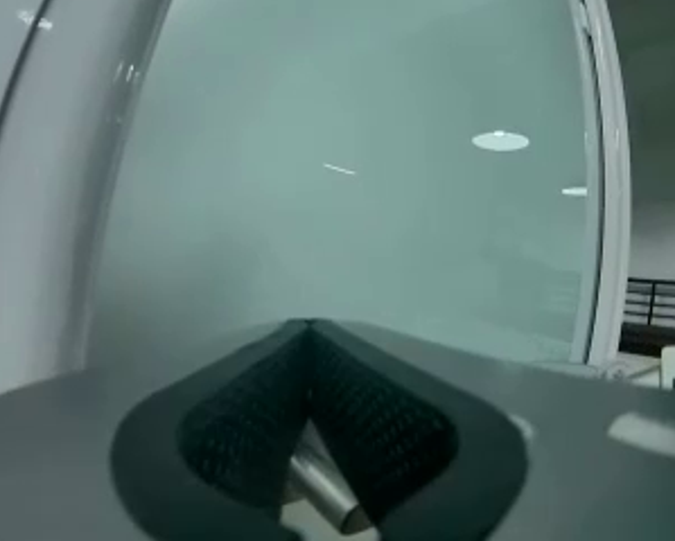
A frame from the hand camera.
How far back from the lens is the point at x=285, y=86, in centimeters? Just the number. 18.2
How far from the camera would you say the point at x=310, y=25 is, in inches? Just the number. 7.1
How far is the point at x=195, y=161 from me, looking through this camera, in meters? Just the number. 0.161
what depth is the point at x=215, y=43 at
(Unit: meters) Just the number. 0.150
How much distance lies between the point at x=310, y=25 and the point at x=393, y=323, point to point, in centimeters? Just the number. 22.9
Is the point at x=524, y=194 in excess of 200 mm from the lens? yes
